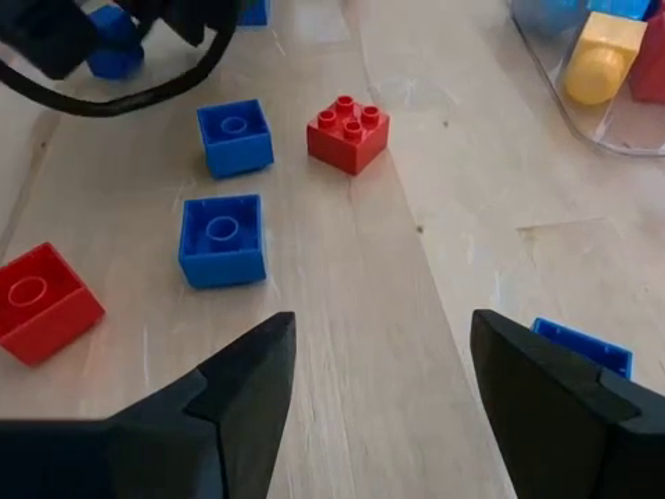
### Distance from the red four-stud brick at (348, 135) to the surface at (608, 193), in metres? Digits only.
0.135

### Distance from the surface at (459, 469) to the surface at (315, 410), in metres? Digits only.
0.051

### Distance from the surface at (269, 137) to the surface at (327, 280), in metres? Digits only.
0.079

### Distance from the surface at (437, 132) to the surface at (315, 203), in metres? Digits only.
0.089

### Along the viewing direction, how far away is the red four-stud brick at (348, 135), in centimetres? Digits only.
22.3

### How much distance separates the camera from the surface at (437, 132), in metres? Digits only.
0.257

